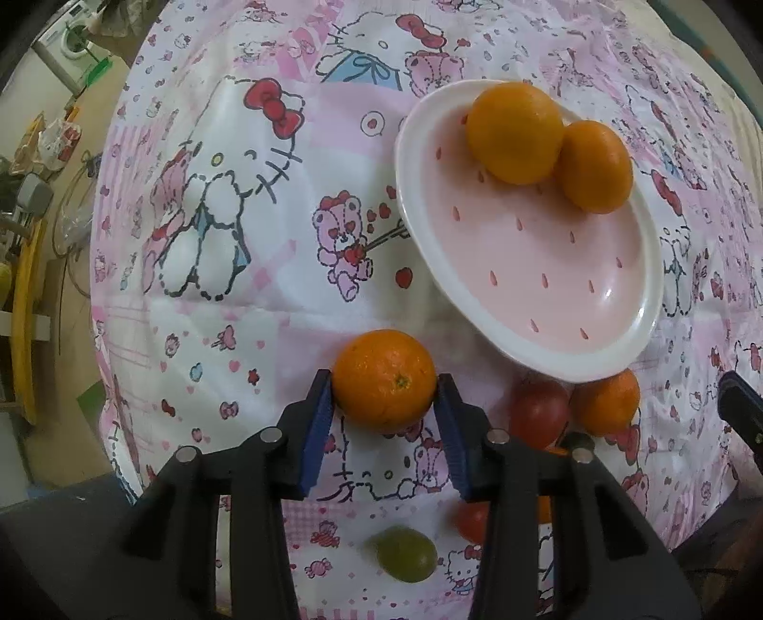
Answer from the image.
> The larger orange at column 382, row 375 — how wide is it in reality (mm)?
40 millimeters.
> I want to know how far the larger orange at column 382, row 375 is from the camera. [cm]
10.2 centimeters.
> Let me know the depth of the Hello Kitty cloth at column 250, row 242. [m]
0.118 meters.
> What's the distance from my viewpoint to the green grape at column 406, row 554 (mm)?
100 millimeters.
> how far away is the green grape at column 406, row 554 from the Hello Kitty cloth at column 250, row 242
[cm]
16.1 centimeters.
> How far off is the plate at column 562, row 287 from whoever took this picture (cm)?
15.2 centimeters.
